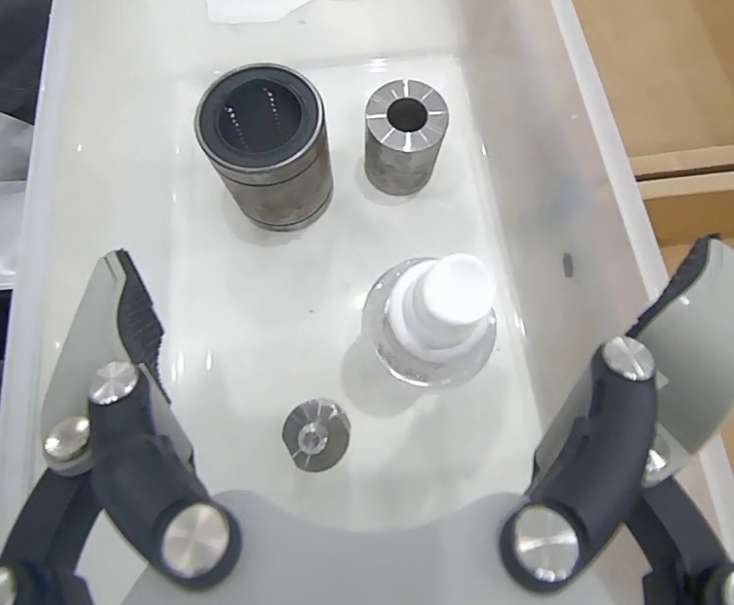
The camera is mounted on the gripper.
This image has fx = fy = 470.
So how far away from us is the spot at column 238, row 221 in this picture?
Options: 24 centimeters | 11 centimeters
24 centimeters
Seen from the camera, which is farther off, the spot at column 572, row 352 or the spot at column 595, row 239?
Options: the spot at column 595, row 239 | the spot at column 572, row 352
the spot at column 572, row 352
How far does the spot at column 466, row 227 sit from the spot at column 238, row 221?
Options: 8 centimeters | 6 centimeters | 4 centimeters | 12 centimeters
12 centimeters
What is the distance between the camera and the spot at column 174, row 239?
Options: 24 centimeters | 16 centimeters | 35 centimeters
24 centimeters
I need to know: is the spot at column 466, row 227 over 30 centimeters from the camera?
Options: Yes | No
No
